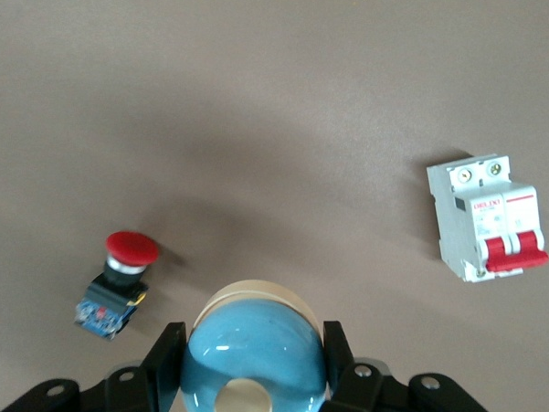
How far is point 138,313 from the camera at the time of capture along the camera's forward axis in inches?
11.57

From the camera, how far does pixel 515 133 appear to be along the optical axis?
0.25 m

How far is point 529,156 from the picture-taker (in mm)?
250

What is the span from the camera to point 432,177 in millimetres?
247

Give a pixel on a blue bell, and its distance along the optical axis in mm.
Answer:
(254, 361), 125 mm

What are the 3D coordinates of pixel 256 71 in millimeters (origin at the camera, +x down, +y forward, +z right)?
(-97, 254, -13)

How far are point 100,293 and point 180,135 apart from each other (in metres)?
0.13

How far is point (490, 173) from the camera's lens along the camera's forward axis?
0.21m

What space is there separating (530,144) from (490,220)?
0.10 metres

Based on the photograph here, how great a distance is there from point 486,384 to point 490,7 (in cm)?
28.4

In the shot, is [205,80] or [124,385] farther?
[205,80]

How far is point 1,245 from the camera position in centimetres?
29.2

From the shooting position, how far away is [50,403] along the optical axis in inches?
3.85

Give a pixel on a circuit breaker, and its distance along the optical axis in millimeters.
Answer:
[488,216], 197 millimeters

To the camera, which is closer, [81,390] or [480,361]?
[480,361]

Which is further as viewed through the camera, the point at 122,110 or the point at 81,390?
the point at 81,390

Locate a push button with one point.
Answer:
(118,279)

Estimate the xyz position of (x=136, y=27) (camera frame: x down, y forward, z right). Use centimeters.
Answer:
(-12.9, 25.5, -10.0)

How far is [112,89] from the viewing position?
26.4cm

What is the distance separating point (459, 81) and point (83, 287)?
1.087 feet
